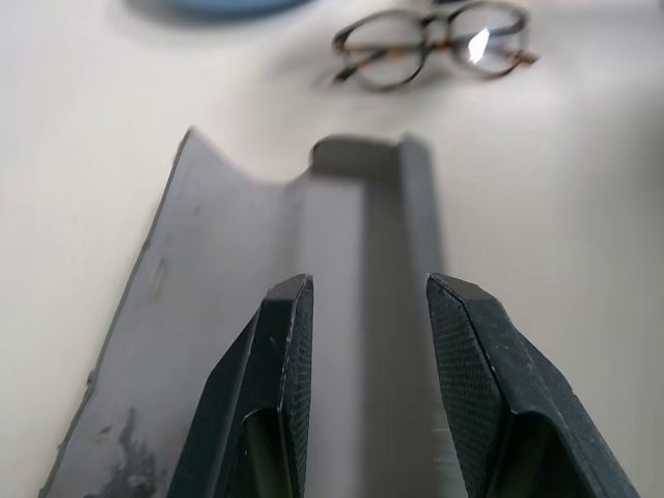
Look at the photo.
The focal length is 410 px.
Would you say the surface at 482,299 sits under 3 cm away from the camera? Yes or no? No
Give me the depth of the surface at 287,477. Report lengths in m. 0.06 m
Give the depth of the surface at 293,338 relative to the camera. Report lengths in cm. 7 cm
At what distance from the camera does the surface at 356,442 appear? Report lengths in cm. 12 cm
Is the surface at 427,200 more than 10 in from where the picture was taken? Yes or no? No
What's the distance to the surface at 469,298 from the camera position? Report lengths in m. 0.08 m
